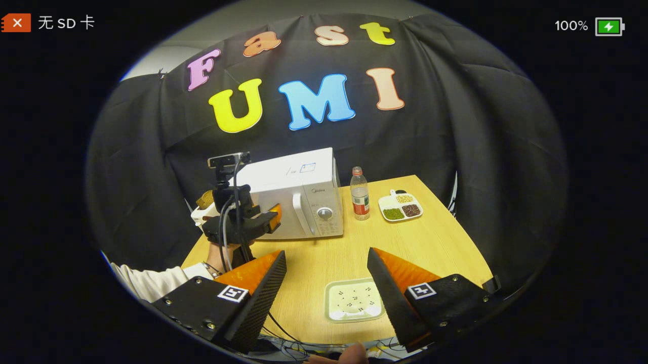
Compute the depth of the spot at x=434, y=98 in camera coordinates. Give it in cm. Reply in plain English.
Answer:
I'd estimate 61.6 cm.
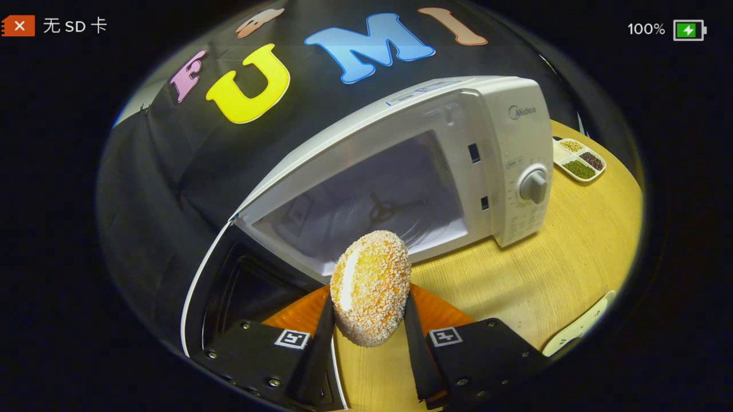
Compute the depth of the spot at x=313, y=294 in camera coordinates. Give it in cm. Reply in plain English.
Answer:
I'd estimate 12.0 cm.
